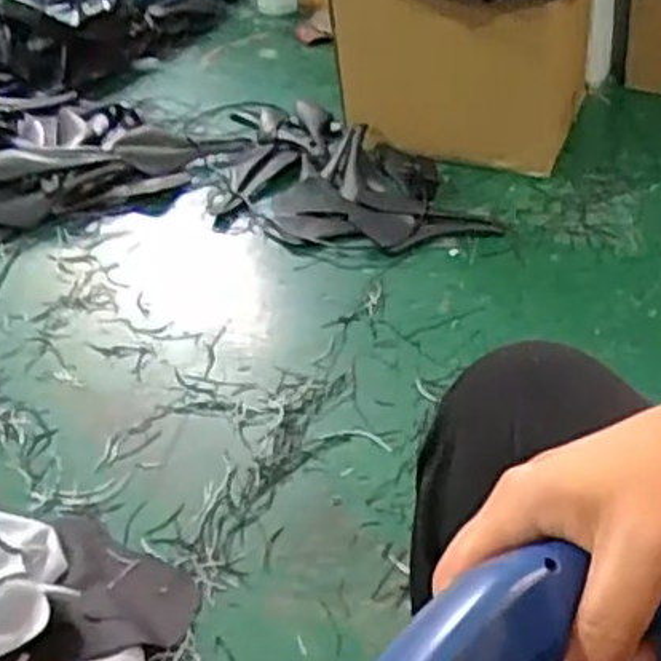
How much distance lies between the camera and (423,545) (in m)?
0.487

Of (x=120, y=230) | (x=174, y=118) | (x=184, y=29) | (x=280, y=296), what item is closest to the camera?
(x=280, y=296)

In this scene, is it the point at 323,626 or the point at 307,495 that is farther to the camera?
the point at 307,495

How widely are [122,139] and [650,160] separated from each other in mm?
854

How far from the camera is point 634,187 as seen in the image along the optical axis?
53.42 inches

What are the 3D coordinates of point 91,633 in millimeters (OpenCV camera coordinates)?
(-214, 276, 872)

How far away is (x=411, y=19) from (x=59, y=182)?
1.925ft

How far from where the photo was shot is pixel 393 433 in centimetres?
104.3

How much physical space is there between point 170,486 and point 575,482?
0.771 metres

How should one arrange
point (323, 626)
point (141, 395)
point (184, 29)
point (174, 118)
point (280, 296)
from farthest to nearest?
1. point (184, 29)
2. point (174, 118)
3. point (280, 296)
4. point (141, 395)
5. point (323, 626)

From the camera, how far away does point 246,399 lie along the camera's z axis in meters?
1.101

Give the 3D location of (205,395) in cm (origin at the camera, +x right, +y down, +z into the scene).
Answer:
(-14.8, 7.7, 111.9)

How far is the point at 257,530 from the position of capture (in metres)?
0.967

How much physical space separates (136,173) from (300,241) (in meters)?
0.320

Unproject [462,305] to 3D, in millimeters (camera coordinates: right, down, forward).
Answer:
(177, -33, 1184)

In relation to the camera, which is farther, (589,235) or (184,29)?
(184,29)

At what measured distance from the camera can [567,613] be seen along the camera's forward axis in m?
0.290

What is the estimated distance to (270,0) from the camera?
1848mm

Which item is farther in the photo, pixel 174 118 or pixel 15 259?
pixel 174 118

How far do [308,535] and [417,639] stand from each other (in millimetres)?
674

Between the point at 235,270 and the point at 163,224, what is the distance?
180mm

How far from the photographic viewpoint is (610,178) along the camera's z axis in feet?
4.511

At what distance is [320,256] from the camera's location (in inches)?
51.06
